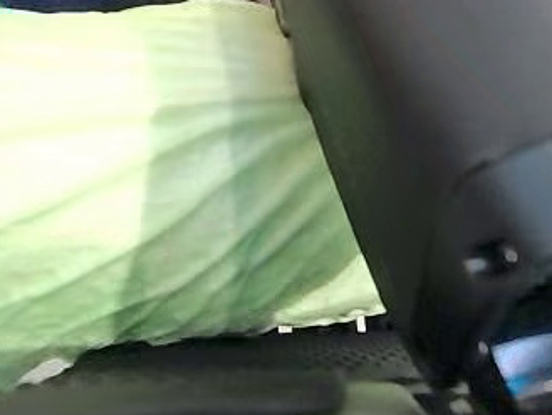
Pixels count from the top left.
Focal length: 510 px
Find the distance between the green leaves near x=19, y=252 and the camera.
9.1 cm

Find the distance between the surface at x=126, y=34 and the camera.
10.5 cm

Find the distance between the surface at x=202, y=54 and the camera.
10.3 cm

Find the distance between the surface at x=91, y=56 and the camera.
10.0 cm

